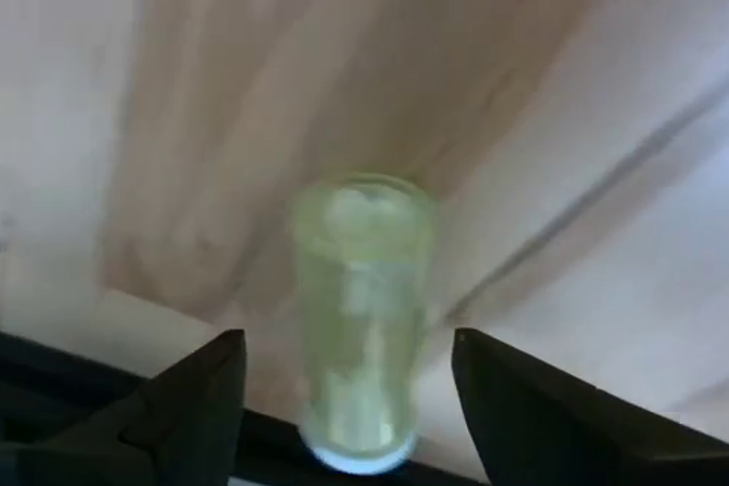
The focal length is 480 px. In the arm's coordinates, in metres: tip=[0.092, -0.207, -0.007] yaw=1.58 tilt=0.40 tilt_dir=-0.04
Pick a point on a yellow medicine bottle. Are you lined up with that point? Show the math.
Yellow medicine bottle: pixel (360, 316)
Going straight down, the gripper lands at: (350, 352)
Gap right in the image ≈ 0.001 m
Gap up in the image ≈ 0.014 m
Image right, in the arm's axes = (cos(yaw), sin(yaw)) = (cos(1.58), sin(1.58)) = (-0.009, 1.000)
Image up, in the arm's axes = (-sin(yaw), cos(yaw)) = (-1.000, -0.009)
Move = gap right × image right + gap up × image up = 0.001 × (-0.009, 1.000) + 0.014 × (-1.000, -0.009) = (-0.014, 0.001) m
Target = tip + move = (0.092, -0.207) + (-0.014, 0.001) = (0.078, -0.206) m
Distance to move = √((-0.014)² + 0.001²) = 0.014 m
Lined up (within 0.02 m)? 0.014 < 0.02, so yes
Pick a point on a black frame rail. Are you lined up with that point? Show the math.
Black frame rail: pixel (5, 427)
Going straight down, the gripper lands at: (350, 352)
Gap right in the image ≈ -0.081 m
Gap up in the image ≈ -0.015 m
Image right, in the arm's axes = (cos(yaw), sin(yaw)) = (cos(1.58), sin(1.58)) = (-0.009, 1.000)
Image up, in the arm's axes = (-sin(yaw), cos(yaw)) = (-1.000, -0.009)
Move = gap right × image right + gap up × image up = -0.081 × (-0.009, 1.000) + (-0.015) × (-1.000, -0.009) = (0.016, -0.081) m
Target = tip + move = (0.092, -0.207) + (0.016, -0.081) = (0.108, -0.288) m
Distance to move = √(0.016² + (-0.081)²) = 0.083 m
Lined up (within 0.02 m)? 0.083 ≥ 0.02, so no
